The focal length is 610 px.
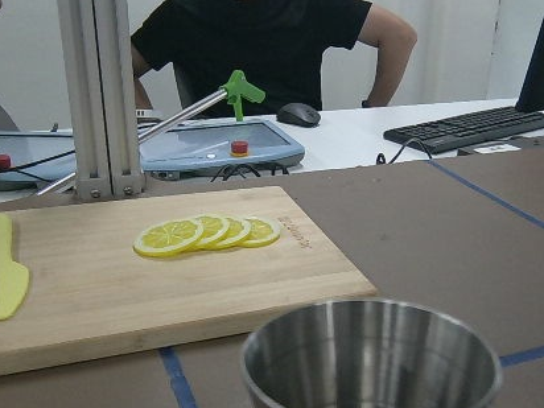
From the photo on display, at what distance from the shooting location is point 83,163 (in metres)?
0.63

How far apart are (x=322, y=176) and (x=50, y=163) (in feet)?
1.60

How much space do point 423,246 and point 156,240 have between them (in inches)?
9.51

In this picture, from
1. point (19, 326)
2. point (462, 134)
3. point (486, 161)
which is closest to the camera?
point (19, 326)

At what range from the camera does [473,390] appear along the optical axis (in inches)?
4.85

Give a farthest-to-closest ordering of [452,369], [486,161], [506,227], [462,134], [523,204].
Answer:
[462,134], [486,161], [523,204], [506,227], [452,369]

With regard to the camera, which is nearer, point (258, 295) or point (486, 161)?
point (258, 295)

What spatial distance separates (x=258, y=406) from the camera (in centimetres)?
11.0

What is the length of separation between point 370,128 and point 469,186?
66.0 cm

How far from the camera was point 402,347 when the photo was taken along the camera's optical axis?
0.14m

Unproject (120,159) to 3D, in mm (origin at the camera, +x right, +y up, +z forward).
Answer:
(-154, 45, 642)

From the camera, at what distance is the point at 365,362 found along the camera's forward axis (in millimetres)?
145

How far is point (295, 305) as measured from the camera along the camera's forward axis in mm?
434

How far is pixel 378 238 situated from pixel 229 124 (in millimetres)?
697

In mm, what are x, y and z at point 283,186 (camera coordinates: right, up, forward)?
(13, 19, 704)

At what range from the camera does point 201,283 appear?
46.0 cm

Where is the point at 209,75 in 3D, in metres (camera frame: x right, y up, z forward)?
(-0.165, 0.339, 1.660)

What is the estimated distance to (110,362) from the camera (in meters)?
0.40

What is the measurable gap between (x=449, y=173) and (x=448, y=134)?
523mm

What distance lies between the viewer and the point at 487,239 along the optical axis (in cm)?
57.8

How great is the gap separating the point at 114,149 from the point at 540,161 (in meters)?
0.55

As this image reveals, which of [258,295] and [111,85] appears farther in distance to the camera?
[111,85]

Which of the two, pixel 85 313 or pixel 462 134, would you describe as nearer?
pixel 85 313
